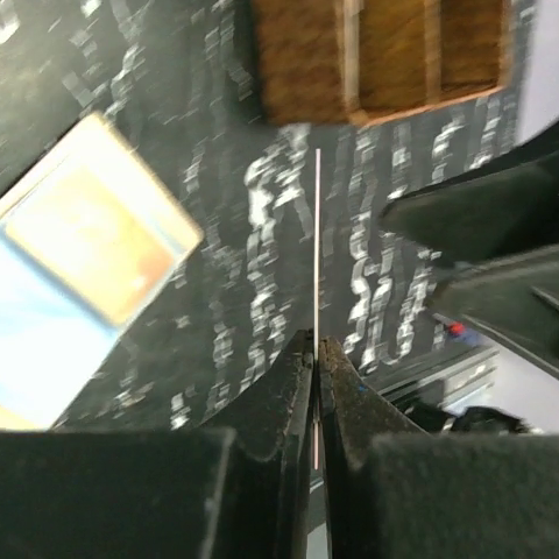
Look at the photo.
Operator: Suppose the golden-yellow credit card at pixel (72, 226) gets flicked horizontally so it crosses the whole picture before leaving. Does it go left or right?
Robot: right
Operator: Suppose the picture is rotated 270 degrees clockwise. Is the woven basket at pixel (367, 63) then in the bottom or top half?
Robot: top
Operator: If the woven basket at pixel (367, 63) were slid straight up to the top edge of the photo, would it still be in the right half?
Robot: yes
